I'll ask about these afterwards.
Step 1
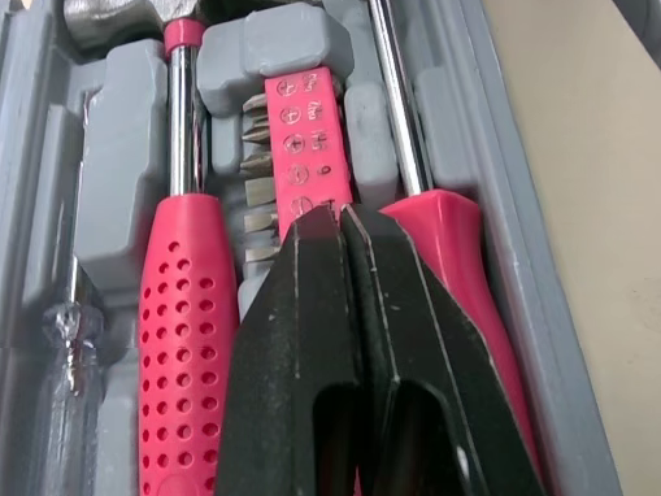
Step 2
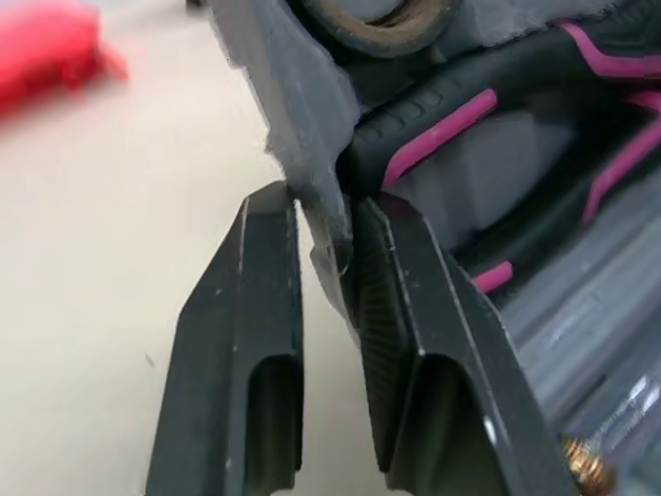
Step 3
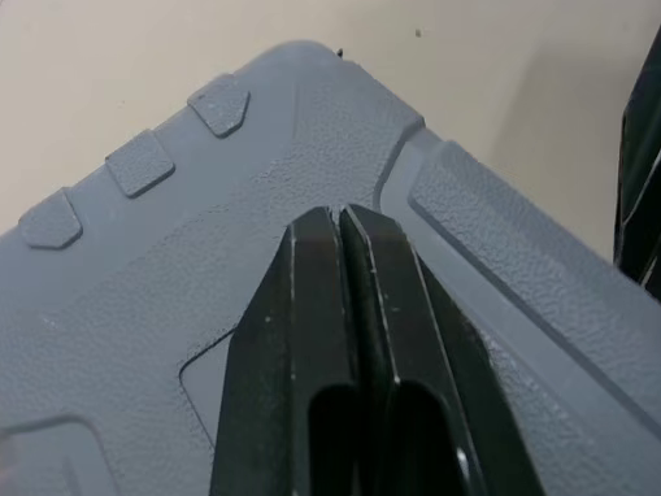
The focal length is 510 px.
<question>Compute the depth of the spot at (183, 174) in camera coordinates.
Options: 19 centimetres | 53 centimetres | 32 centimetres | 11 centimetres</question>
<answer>11 centimetres</answer>
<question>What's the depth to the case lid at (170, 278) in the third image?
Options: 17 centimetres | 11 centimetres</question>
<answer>11 centimetres</answer>
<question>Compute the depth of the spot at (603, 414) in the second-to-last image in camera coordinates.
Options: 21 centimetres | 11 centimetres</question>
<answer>11 centimetres</answer>
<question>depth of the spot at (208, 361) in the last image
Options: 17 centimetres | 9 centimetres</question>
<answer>9 centimetres</answer>
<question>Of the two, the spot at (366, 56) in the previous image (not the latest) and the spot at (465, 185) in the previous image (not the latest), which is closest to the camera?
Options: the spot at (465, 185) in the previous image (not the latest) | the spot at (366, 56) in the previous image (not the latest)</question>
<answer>the spot at (366, 56) in the previous image (not the latest)</answer>
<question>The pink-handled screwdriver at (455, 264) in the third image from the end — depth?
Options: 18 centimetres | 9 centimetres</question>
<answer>9 centimetres</answer>
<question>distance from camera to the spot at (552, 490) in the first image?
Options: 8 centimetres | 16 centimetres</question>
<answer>8 centimetres</answer>
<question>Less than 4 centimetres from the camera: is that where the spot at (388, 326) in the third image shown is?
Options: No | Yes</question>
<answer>No</answer>
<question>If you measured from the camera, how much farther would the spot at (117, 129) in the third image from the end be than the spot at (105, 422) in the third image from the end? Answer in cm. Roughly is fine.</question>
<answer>2 centimetres</answer>
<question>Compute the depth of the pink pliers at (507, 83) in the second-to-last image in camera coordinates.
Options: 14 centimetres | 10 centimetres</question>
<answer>10 centimetres</answer>
